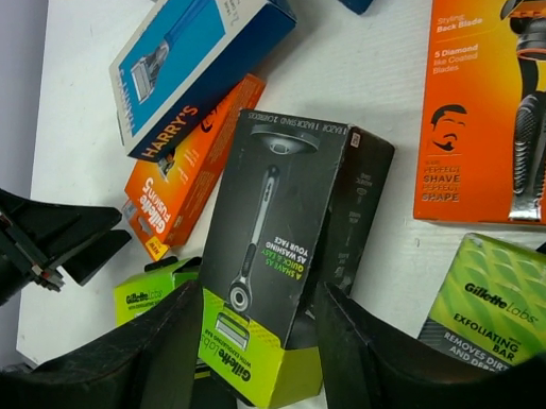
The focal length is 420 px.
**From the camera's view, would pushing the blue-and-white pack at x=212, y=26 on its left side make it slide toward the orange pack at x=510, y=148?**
yes

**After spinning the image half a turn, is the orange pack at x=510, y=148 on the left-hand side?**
yes

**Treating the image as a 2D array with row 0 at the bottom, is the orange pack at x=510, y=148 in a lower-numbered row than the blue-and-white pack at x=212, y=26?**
yes

